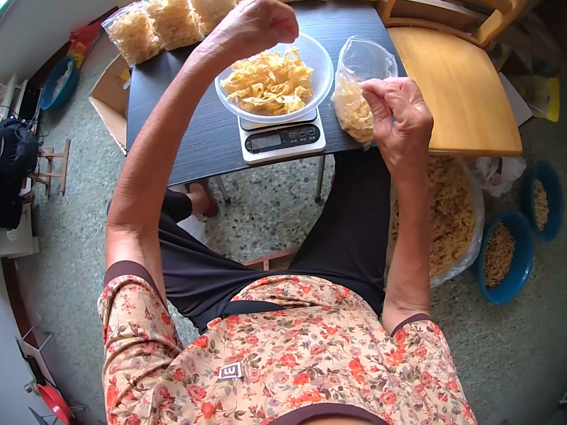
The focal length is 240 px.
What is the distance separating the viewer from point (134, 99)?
0.43 meters

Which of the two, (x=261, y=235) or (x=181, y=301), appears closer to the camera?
(x=181, y=301)

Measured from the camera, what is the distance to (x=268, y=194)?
919mm

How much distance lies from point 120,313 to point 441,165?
927 mm

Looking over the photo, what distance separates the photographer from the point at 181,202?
0.73 meters

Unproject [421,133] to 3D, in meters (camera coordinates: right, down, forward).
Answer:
(0.146, -0.084, 0.219)

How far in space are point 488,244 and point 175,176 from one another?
1.18 metres

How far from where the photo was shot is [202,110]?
1.320 ft

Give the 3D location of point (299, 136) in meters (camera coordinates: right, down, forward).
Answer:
(0.025, -0.124, 0.381)

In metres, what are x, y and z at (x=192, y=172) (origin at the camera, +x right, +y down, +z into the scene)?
(-0.161, -0.070, 0.405)

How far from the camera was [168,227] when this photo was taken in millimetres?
503

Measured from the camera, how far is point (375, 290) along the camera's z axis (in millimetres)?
431

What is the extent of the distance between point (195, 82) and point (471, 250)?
2.823 ft

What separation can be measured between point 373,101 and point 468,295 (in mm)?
1135

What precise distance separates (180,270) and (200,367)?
0.30m

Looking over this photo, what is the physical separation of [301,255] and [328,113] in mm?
295

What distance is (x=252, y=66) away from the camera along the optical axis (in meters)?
0.32

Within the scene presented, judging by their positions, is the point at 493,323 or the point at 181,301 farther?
the point at 493,323

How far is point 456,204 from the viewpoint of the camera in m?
0.71

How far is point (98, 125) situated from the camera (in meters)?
1.06
